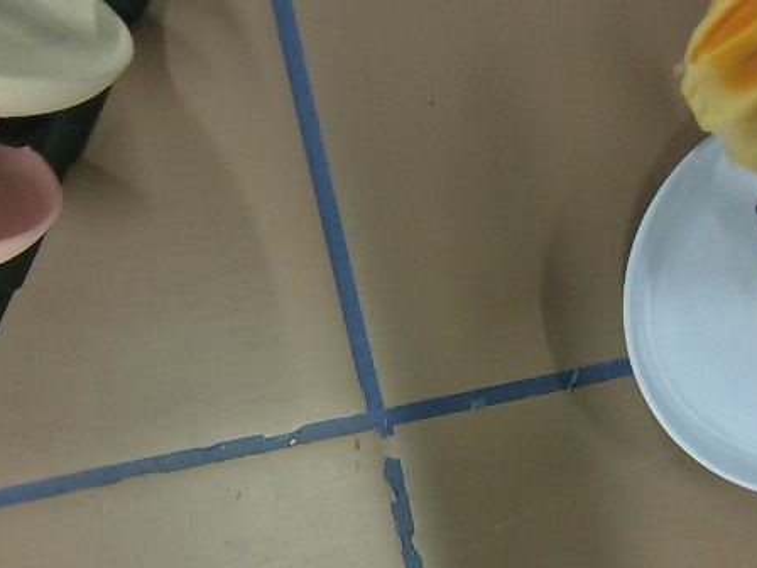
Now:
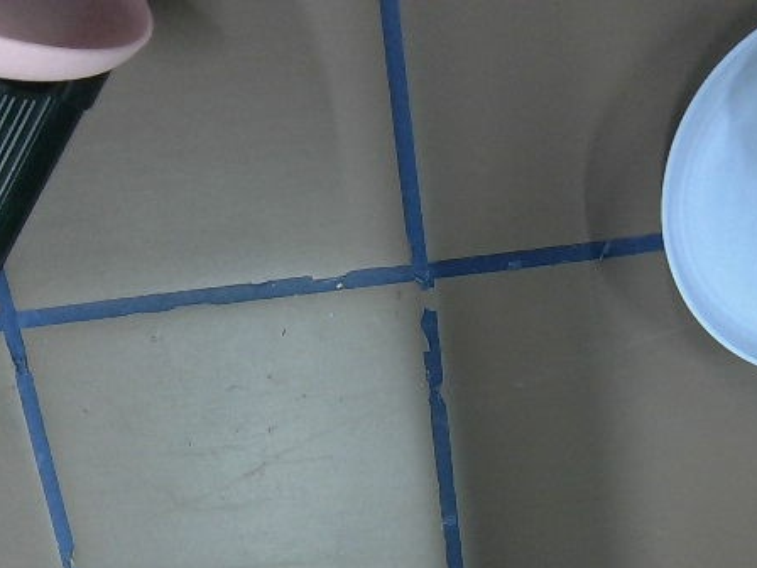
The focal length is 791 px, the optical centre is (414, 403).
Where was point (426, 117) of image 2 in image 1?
[366, 262]
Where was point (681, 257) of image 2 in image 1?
[656, 381]
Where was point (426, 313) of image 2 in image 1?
[389, 462]
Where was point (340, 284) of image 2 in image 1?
[293, 440]
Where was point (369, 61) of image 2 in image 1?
[300, 212]
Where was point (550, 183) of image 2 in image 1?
[504, 316]
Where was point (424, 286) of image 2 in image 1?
[384, 434]
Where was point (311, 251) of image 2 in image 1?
[260, 408]
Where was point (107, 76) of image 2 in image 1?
[32, 256]
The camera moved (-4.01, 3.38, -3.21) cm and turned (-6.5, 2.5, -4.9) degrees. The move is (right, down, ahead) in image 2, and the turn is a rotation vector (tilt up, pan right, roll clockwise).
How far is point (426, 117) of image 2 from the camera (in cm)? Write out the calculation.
In image 1: (366, 262)
Lens distortion: small
Corrected for the turn = (366, 262) rotated by (6.5, -2.5, 4.9) degrees = (346, 161)
Shift in x = 346 - 426 = -80 px
Pixels from centre = 346 - 414 = -68 px
Depth = (focal length * move right - pixels from centre * move ahead) / shift = (791 * (-4.01) - (-68) * (-3.21)) / (-80) = (-3171.91 - 218.28) / (-80) = -3390.19 / (-80) = 42.4 cm
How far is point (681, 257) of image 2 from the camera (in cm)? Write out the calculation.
In image 1: (656, 381)
Lens distortion: small
Corrected for the turn = (656, 381) rotated by (6.5, -2.5, 4.9) degrees = (625, 311)
Shift in x = 625 - 681 = -56 px
Pixels from centre = 625 - 414 = 211 px
Depth = (focal length * move right - pixels from centre * move ahead) / shift = (791 * (-4.01) - 211 * (-3.21)) / (-56) = (-3171.91 - (-677.31)) / (-56) = -2494.6 / (-56) = 44.5 cm
